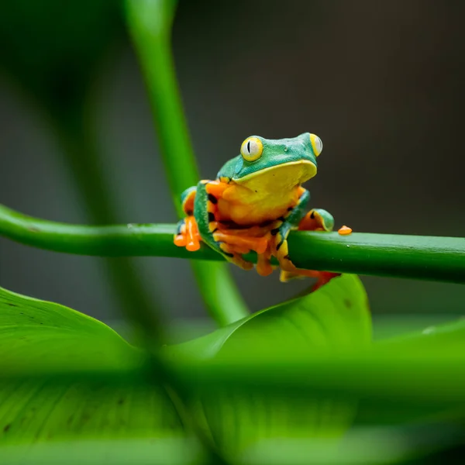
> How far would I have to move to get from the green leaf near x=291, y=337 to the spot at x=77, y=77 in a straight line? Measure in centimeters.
9.7 cm.
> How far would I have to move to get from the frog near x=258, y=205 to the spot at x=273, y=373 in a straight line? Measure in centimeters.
15.0 cm.
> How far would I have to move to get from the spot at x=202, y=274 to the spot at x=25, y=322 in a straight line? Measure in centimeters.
8.8 cm.
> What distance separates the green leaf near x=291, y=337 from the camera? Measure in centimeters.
21.1 cm.
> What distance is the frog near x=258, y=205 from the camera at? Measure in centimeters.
26.8 cm.
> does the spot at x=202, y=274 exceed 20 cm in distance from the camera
Yes.
